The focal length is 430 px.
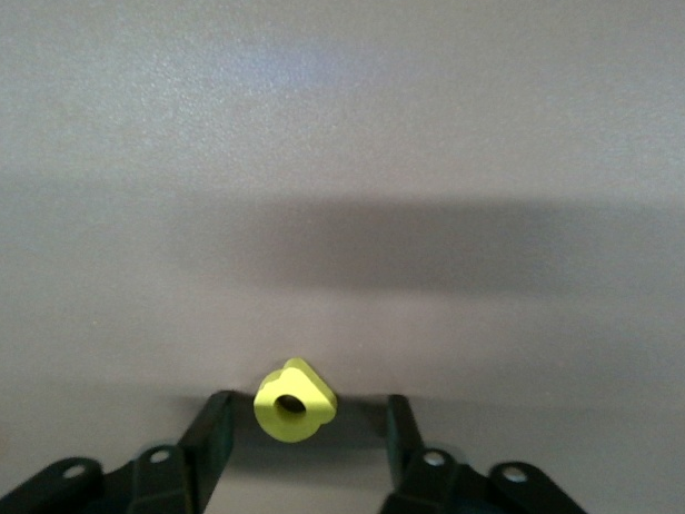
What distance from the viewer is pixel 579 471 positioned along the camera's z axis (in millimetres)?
156

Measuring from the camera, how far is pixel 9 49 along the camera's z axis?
0.134 metres

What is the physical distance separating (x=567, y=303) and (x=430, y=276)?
0.047m

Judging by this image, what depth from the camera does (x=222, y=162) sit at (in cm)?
13.9

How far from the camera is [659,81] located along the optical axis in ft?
0.429

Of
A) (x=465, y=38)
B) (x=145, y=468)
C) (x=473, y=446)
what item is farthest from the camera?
(x=473, y=446)

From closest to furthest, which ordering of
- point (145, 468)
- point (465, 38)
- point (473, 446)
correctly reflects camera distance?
point (145, 468)
point (465, 38)
point (473, 446)

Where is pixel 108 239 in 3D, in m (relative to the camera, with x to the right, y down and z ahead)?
(-0.079, -0.006, 0.144)

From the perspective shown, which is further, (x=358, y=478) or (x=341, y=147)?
(x=358, y=478)

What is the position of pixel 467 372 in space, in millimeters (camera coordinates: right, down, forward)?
(44, 40, 150)

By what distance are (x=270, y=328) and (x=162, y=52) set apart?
0.095m

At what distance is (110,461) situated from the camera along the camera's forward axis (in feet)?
0.524

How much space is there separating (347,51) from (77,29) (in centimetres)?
8.4

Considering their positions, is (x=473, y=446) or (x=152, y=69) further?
(x=473, y=446)

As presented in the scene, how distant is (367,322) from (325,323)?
1.4 cm

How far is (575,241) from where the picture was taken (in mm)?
140

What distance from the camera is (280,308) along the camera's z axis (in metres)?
0.147

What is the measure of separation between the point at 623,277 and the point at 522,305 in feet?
0.112

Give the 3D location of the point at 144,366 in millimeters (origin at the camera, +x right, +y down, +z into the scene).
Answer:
(-71, 39, 152)

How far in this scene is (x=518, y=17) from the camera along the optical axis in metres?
0.129

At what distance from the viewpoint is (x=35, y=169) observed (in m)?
0.140

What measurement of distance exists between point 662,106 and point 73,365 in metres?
0.214

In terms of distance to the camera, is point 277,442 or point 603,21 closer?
point 603,21
